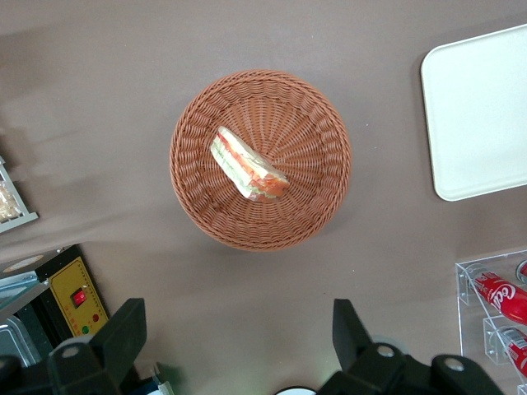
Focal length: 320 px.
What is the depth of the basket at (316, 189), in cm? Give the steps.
True size ≈ 29.0 cm
Edges: (170, 160), (351, 160)
Size in pixels = 351 − 170 = 181 px
Depth = focal length × true size ÷ size in pixels = 320 × 29.0 ÷ 181 = 51.3 cm
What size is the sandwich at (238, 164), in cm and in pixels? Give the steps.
True size ≈ 14.0 cm
Edges: (213, 143), (277, 197)
Size in pixels = √((277 − 213)² + (197 − 143)²) = 84 px
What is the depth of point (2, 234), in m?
0.603
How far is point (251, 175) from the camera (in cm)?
45.0
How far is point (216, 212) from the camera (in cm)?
56.8
